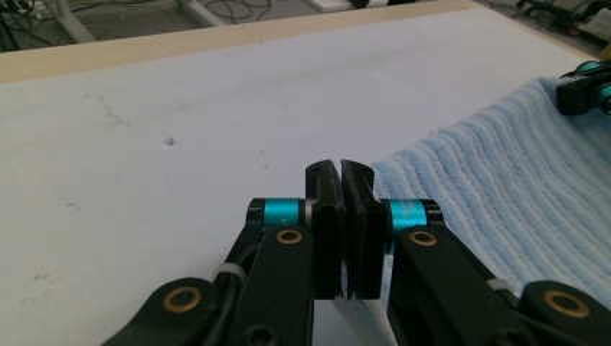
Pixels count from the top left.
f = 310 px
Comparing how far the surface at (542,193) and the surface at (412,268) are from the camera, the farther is the surface at (542,193).
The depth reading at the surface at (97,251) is 5.4 inches.
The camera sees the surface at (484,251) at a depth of 6.6 inches.
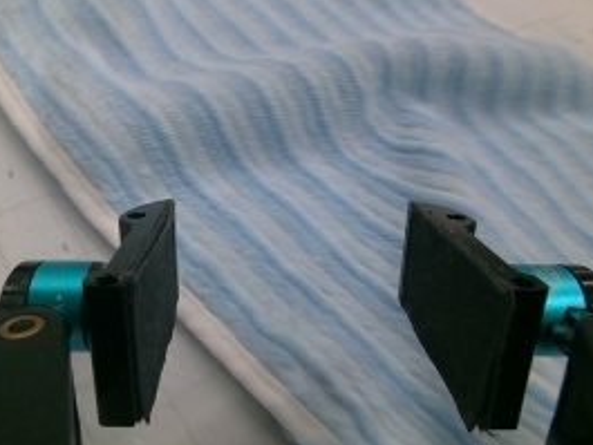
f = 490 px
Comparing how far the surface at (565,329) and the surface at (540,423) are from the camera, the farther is the surface at (540,423).
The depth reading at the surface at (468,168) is 8.1 inches.
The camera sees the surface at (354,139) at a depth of 7.8 inches.
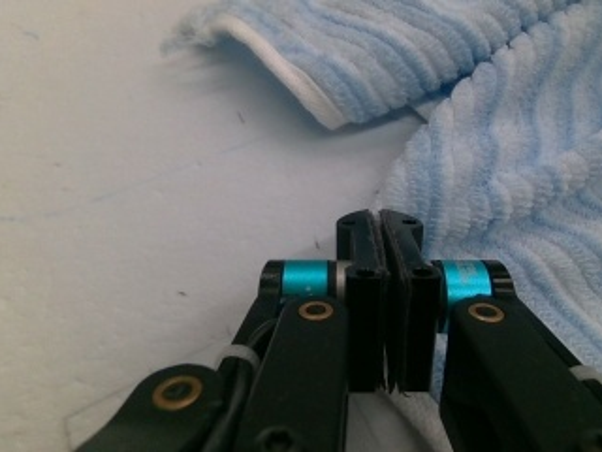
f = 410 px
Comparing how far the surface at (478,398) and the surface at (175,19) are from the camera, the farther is the surface at (175,19).
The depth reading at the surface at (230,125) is 5.8 inches.
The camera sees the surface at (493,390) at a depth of 2.2 inches.
